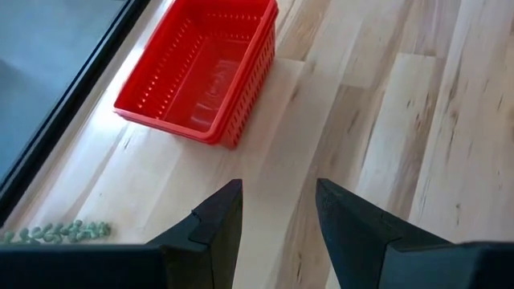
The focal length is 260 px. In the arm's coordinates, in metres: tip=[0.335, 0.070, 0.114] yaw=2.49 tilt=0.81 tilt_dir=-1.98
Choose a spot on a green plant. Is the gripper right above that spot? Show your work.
Green plant: at (52, 234)
Where the gripper would land: (309, 230)
Offset right in the picture ≈ -0.269 m
Offset up in the picture ≈ 0.003 m
Picture right, in the arm's axes = (cos(yaw), sin(yaw)) = (cos(2.49), sin(2.49)) = (-0.795, 0.606)
Picture up, in the arm's axes = (-sin(yaw), cos(yaw)) = (-0.606, -0.795)
Move = offset right × picture right + offset up × picture up = -0.269 × (-0.795, 0.606) + 0.003 × (-0.606, -0.795) = (0.212, -0.165) m
New position = tip + move = (0.335, 0.070) + (0.212, -0.165) = (0.547, -0.095) m
Distance to move = √(0.212² + (-0.165)²) = 0.269 m
Lined up (within 0.02 m)? 0.269 ≥ 0.02, so no
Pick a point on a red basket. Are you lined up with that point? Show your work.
Red basket: at (193, 85)
Where the gripper would land: (309, 230)
Offset right in the picture ≈ -0.115 m
Offset up in the picture ≈ 0.161 m
Picture right, in the arm's axes = (cos(yaw), sin(yaw)) = (cos(2.49), sin(2.49)) = (-0.795, 0.606)
Picture up, in the arm's axes = (-sin(yaw), cos(yaw)) = (-0.606, -0.795)
Move = offset right × picture right + offset up × picture up = -0.115 × (-0.795, 0.606) + 0.161 × (-0.606, -0.795) = (-0.006, -0.198) m
New position = tip + move = (0.335, 0.070) + (-0.006, -0.198) = (0.329, -0.128) m
Distance to move = √((-0.006)² + (-0.198)²) = 0.198 m
Lined up (within 0.02 m)? 0.198 ≥ 0.02, so no
